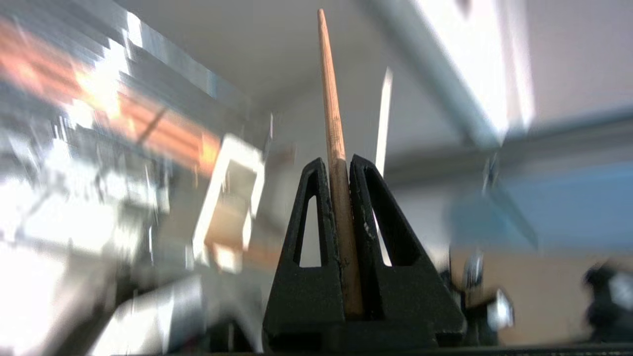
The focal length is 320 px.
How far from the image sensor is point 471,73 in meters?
0.433
